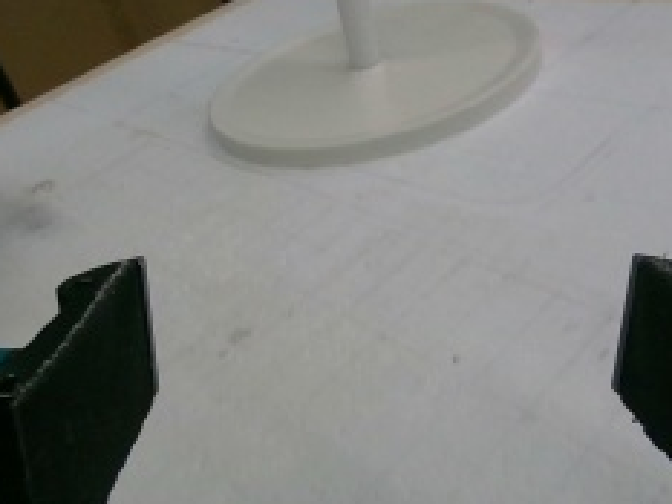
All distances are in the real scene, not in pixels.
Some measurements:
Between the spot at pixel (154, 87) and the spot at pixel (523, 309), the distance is 0.395 meters.
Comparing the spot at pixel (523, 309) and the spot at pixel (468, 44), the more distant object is the spot at pixel (468, 44).
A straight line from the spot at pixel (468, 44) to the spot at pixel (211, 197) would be 0.182 meters long.
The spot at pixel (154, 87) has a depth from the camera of 0.510 meters.
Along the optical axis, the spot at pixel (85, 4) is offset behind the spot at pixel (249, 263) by 1.607 meters.
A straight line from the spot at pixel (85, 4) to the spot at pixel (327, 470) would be 2.030 meters long.
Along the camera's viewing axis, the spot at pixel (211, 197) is 0.335 meters out.
